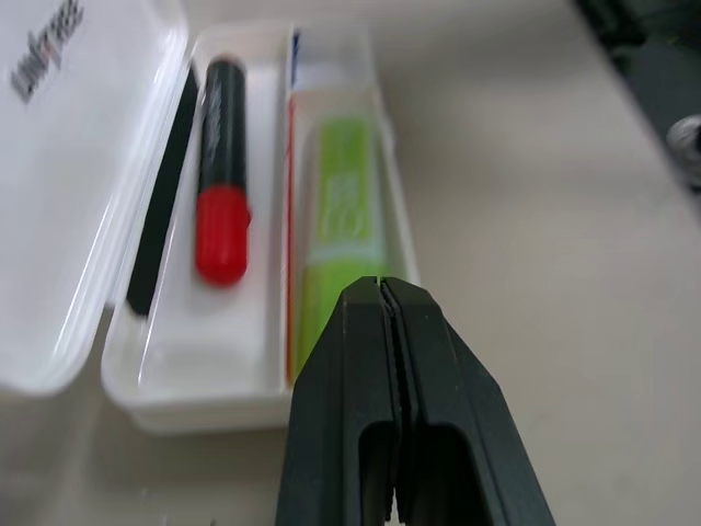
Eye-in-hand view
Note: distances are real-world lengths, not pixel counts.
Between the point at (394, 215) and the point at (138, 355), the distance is 93 mm.
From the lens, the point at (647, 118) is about 187 mm away.
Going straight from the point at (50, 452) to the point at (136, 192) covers 83 mm.
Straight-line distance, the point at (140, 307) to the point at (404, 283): 85 mm.
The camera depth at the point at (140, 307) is 131 mm.
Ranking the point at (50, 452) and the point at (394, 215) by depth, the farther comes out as the point at (394, 215).
